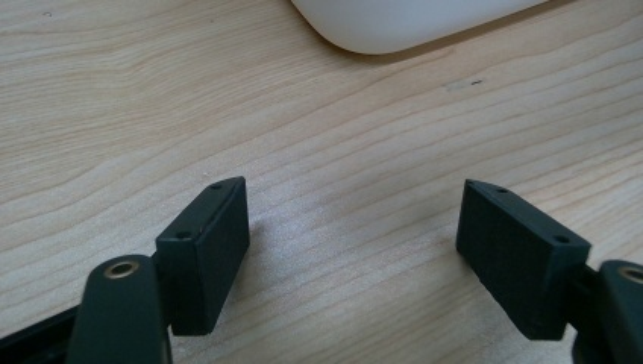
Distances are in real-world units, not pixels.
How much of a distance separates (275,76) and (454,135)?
0.078m

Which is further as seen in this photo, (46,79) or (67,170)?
(46,79)

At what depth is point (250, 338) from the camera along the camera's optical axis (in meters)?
0.092

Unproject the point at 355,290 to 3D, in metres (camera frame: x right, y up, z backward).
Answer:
(0.010, -0.033, -0.099)

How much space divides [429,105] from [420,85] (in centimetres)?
1.1

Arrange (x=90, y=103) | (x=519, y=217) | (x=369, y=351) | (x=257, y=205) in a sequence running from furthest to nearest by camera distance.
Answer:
(x=90, y=103), (x=257, y=205), (x=369, y=351), (x=519, y=217)

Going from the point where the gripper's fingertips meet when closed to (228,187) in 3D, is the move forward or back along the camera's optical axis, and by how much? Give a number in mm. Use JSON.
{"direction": "back", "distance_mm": 28}

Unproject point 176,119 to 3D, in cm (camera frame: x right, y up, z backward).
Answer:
(-5.8, 2.5, -13.0)

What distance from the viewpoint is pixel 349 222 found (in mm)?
110

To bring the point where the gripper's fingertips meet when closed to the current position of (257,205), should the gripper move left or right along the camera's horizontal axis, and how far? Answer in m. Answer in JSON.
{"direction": "left", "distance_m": 0.032}

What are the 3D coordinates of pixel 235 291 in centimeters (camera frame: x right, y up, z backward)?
(-2.6, -3.3, -9.9)

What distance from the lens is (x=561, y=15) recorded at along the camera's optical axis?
16.5cm

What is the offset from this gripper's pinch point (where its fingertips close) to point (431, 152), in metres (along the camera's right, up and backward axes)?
(0.032, 0.019, -0.010)

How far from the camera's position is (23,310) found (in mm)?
95

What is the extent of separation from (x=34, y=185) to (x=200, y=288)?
9.3cm

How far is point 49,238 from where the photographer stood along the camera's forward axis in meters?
0.105

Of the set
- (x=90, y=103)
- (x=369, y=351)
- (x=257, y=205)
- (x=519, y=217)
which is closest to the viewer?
(x=519, y=217)

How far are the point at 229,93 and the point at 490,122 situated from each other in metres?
0.107

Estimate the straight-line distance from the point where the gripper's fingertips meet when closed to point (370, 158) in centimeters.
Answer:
2.0

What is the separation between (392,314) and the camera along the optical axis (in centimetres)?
9.5

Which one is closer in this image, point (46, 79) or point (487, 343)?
point (487, 343)

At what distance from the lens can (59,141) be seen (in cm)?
12.4

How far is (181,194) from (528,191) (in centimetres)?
12.2

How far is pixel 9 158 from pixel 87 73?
1.81 inches

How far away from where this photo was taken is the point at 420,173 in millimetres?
119

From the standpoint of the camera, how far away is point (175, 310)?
0.067 meters

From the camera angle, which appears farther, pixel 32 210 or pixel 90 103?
pixel 90 103
